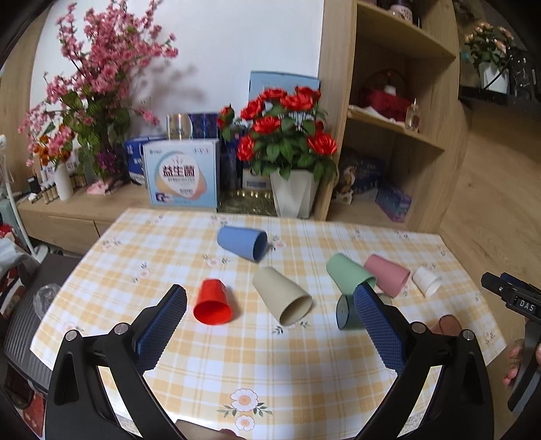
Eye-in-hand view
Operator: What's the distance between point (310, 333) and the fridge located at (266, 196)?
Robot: I don't see a fridge.
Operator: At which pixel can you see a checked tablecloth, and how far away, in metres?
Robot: (270, 365), 0.271 meters
